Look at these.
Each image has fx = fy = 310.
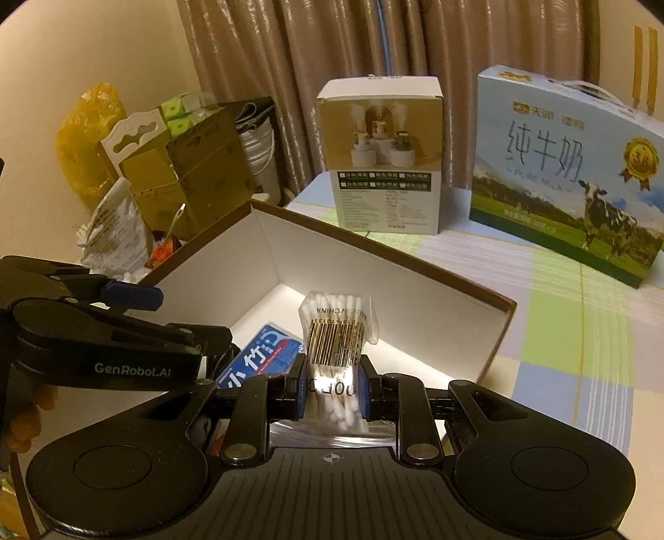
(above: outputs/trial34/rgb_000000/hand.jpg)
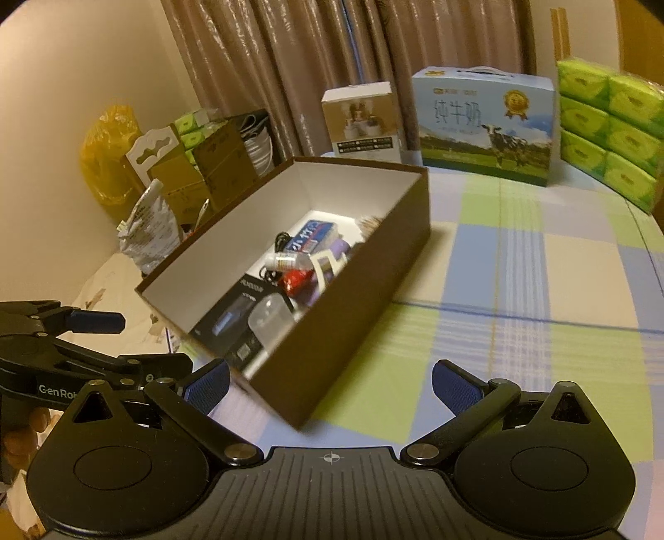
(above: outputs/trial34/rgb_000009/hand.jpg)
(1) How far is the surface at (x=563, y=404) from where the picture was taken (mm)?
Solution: Maybe 67 millimeters.
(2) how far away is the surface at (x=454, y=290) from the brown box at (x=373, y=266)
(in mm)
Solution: Estimated: 130 millimeters.
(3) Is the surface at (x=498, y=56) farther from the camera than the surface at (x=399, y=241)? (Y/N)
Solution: Y
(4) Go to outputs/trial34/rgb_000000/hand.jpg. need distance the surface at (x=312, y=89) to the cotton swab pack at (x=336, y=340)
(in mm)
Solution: It's about 1357 millimeters.
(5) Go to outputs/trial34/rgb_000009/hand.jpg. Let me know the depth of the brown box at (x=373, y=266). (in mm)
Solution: Somewhere near 323 millimeters.
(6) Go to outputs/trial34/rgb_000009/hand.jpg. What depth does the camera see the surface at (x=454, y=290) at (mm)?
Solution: 380 millimeters.
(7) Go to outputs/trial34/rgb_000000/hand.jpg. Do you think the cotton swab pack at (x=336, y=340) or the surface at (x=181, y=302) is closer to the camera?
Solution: Should be the cotton swab pack at (x=336, y=340).
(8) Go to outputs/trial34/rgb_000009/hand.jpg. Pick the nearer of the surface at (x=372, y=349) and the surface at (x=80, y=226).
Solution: Looks like the surface at (x=372, y=349).
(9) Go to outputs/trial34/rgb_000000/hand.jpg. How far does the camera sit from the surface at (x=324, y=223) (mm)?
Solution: 233 millimeters from the camera.
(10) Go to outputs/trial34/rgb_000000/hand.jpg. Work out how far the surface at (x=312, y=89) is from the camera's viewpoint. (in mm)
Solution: 1156 millimeters, roughly.
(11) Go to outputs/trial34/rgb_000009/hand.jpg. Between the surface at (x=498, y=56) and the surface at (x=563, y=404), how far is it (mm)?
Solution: Estimated: 1525 millimeters.
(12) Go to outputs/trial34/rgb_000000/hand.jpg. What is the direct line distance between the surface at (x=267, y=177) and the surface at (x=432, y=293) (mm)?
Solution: About 1317 millimeters, straight-line.
